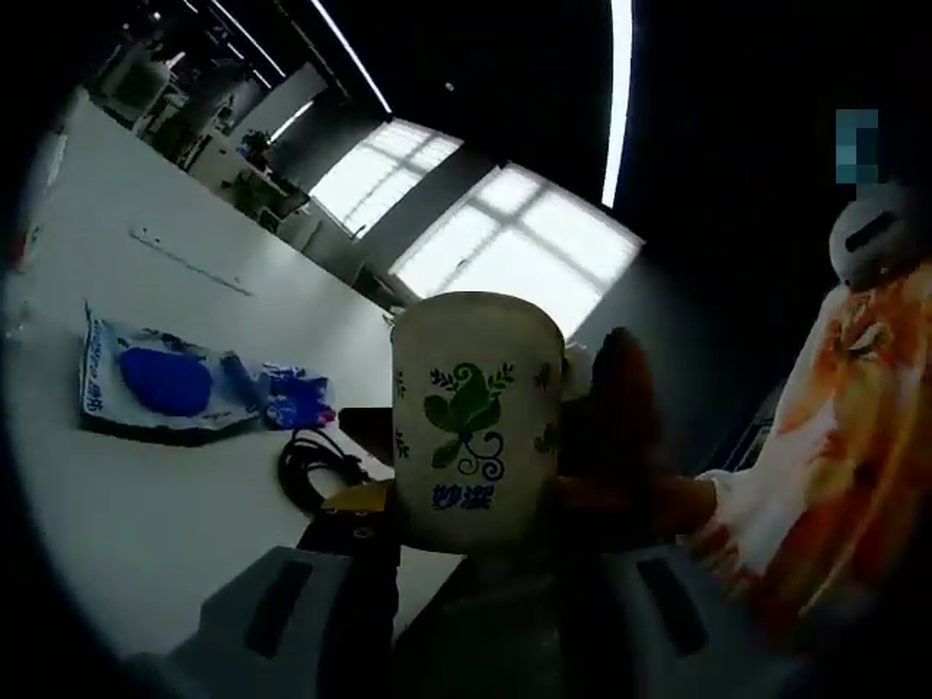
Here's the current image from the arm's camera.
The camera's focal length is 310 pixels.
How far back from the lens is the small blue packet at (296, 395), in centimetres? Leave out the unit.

35.5

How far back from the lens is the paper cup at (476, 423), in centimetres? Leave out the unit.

9.1

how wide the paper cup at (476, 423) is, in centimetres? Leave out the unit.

5.7

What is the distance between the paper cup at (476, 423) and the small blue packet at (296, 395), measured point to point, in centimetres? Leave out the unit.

35.8

